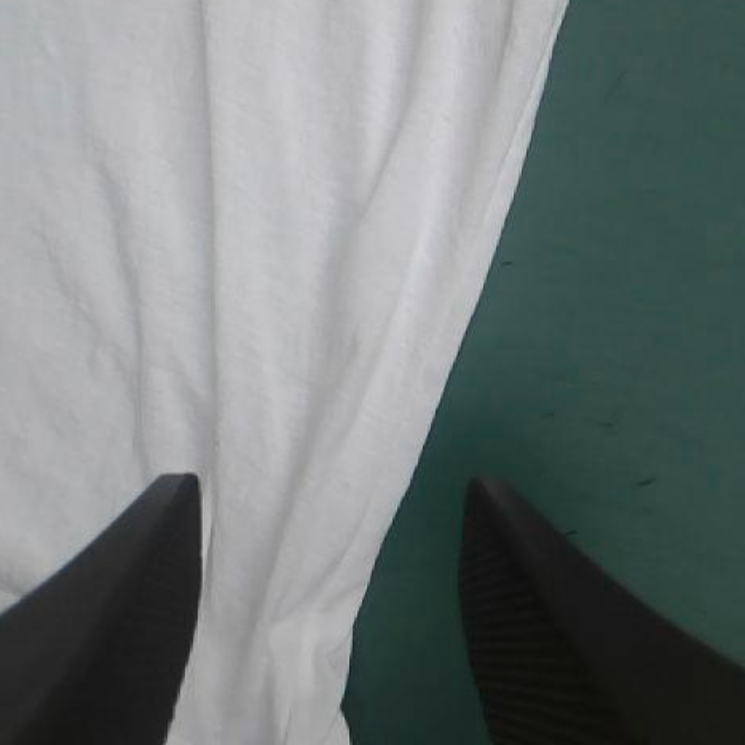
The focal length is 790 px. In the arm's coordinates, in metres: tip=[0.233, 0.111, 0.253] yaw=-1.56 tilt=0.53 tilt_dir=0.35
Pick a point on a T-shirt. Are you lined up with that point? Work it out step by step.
T-shirt: at (134, 233)
Where the gripper would land: (409, 476)
Error right in the image ≈ -0.111 m
Error up in the image ≈ 0.093 m
Image right, in the arm's axes = (cos(yaw), sin(yaw)) = (cos(-1.56), sin(-1.56)) = (0.011, -1.000)
Image up, in the arm's axes = (-sin(yaw), cos(yaw)) = (1.000, 0.011)
Move = error right × image right + error up × image up = -0.111 × (0.011, -1.000) + 0.093 × (1.000, 0.011) = (0.092, 0.112) m
Target = tip + move = (0.233, 0.111) + (0.092, 0.112) = (0.325, 0.223) m
Distance to move = √(0.092² + 0.112²) = 0.145 m
Lined up (within 0.02 m)? 0.145 ≥ 0.02, so no
